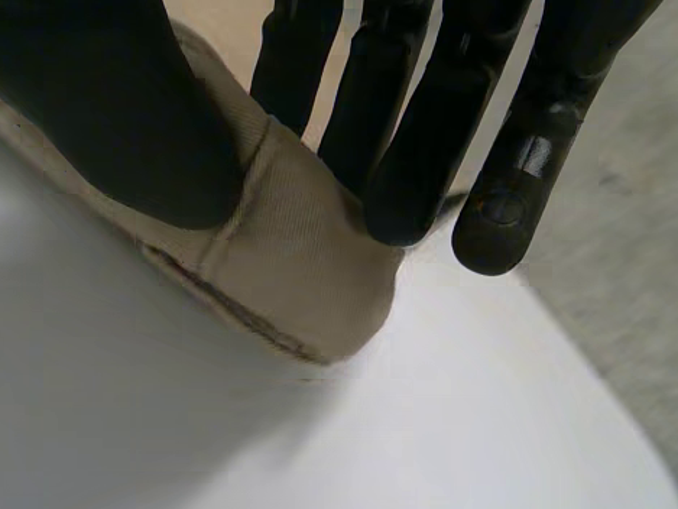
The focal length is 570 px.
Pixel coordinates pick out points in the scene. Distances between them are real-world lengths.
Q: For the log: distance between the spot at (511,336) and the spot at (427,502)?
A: 8 in
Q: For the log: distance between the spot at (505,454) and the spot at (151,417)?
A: 7 in
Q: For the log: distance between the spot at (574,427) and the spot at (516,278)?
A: 7 in
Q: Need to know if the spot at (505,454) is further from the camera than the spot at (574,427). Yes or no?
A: No
